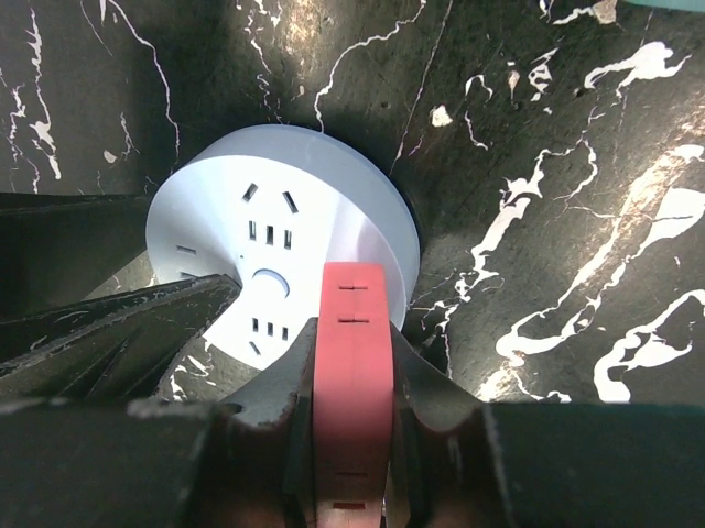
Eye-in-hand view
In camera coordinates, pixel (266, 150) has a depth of 0.131 metres.
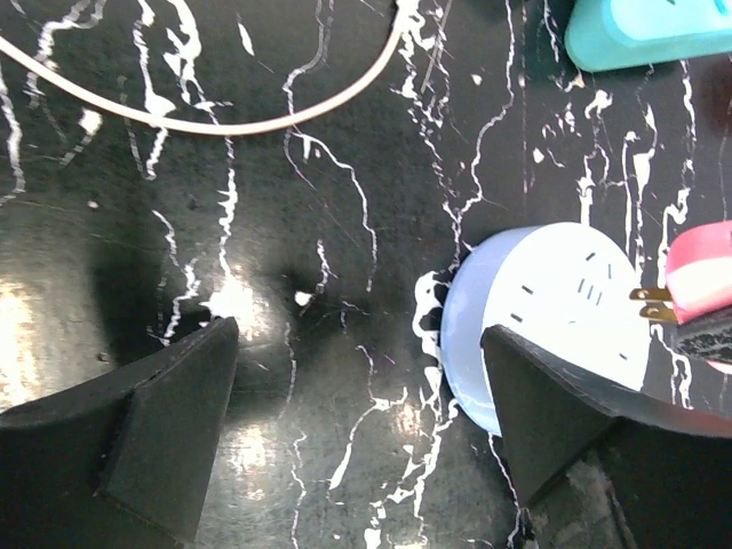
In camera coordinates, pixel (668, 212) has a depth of 0.265 metres.
